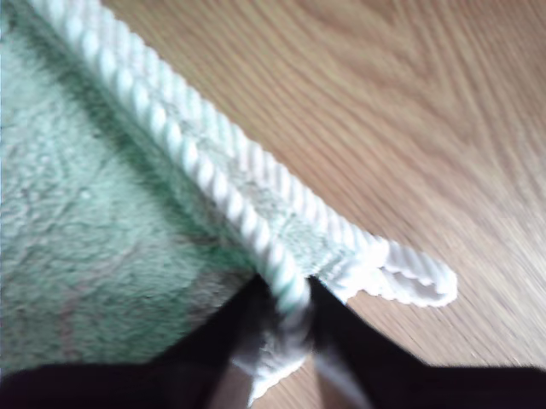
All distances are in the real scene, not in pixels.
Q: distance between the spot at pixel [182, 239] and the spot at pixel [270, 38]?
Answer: About 3.0 in.
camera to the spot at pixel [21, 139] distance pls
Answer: About 4.5 in.
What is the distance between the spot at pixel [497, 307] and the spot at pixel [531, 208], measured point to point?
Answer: About 1.7 in.
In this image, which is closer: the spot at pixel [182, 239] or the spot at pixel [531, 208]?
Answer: The spot at pixel [182, 239].
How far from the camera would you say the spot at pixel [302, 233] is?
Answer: About 5.1 in.
